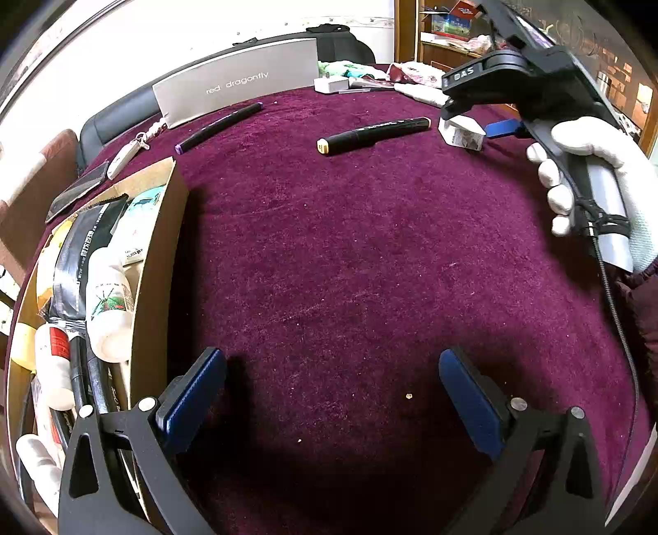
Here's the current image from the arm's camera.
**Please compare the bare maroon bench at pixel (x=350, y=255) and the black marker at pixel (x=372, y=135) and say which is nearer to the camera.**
The bare maroon bench

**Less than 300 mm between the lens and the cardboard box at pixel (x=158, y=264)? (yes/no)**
Yes

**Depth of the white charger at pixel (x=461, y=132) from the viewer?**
20.9 cm

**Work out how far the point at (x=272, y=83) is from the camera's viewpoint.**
33.3 cm

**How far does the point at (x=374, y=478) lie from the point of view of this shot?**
8.3 cm

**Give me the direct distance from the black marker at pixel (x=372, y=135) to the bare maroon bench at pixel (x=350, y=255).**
14.8 cm

